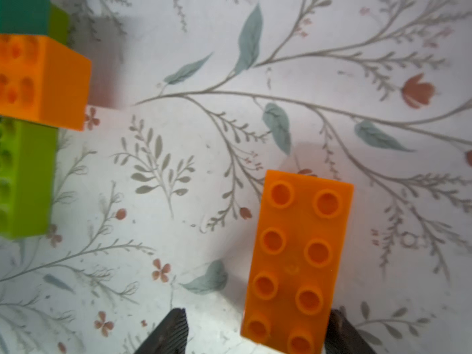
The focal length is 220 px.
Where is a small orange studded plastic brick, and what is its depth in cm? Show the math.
Location: (305, 205)
Opposite edges: (252, 259), (336, 275)
Size in pixels = √((336 − 252)² + (275 − 259)²) = 86 px
True size ≈ 3.0 cm
Distance from the camera = focal length × true size / size in pixels = 220 × 3.0 / 86 = 7.7 cm
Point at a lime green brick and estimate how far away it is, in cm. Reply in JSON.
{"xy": [12, 212], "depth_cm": 12.7}
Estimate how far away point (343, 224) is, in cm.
7.4
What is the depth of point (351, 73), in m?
0.093
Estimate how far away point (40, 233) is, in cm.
14.2
